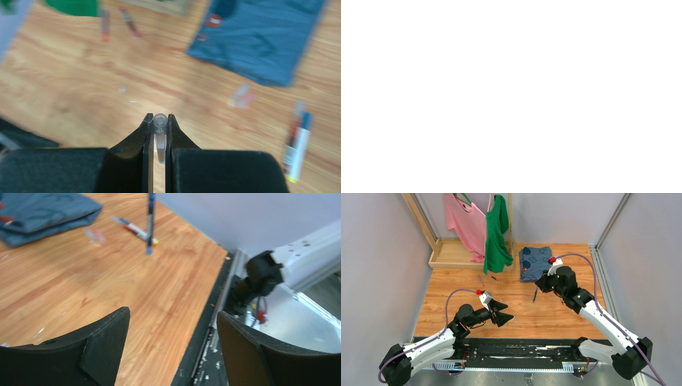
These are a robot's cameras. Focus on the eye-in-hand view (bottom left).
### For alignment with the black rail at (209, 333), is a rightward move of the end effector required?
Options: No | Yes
Yes

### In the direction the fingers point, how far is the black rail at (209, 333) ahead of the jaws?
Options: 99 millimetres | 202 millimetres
99 millimetres

